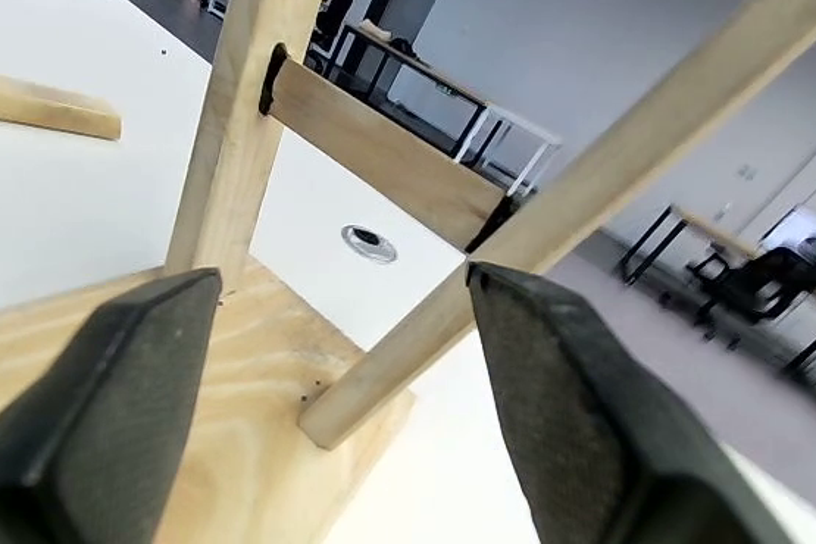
### Find the distance between the wooden bar located at (447, 197) and the camera.
A) 154 millimeters
B) 223 millimeters
A)

### Can I get the width of the wooden bar located at (447, 197)?
A) 24 millimeters
B) 43 millimeters
A)

